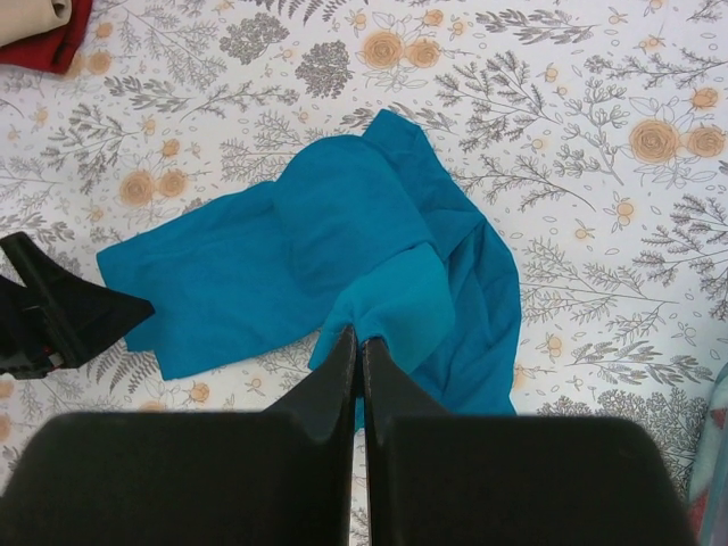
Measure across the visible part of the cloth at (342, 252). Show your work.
Actual size ≈ 35.1 cm
Edge pixels: (153, 230), (515, 272)
Size in the image = √((515 − 153)² + (272 − 230)²) = 364 px
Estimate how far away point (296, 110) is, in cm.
44.4
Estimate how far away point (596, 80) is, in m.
0.399
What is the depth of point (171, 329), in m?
0.432
